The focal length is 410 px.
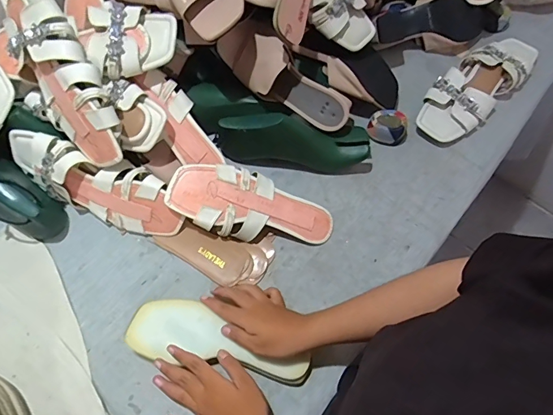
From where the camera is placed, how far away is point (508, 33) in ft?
2.467

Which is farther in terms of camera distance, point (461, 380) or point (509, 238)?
point (509, 238)

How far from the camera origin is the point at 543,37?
2.557ft

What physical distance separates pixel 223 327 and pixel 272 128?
285 mm

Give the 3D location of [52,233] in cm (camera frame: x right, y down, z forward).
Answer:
(-31.4, 3.7, 58.2)

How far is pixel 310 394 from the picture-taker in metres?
0.532

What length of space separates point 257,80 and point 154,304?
0.349 meters

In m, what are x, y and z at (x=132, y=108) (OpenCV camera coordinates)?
(-0.199, -0.137, 0.574)

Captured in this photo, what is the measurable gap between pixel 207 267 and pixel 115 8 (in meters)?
0.373

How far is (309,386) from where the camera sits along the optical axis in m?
0.536

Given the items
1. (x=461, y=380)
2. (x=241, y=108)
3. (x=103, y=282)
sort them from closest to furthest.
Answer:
(x=461, y=380), (x=103, y=282), (x=241, y=108)

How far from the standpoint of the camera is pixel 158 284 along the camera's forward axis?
599mm

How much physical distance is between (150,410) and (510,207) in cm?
130.8

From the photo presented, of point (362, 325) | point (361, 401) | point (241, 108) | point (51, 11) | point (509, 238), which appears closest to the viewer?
point (361, 401)

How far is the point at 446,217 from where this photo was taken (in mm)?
642

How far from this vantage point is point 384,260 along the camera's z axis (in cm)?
61.3

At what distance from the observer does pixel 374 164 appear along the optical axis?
680 mm

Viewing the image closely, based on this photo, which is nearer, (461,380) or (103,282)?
(461,380)

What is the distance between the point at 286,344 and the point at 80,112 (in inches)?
15.50

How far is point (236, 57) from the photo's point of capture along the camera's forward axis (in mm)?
643

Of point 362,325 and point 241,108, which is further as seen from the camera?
point 241,108

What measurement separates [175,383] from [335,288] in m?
0.250

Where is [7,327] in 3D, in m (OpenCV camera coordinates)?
(-0.363, 0.161, 0.557)
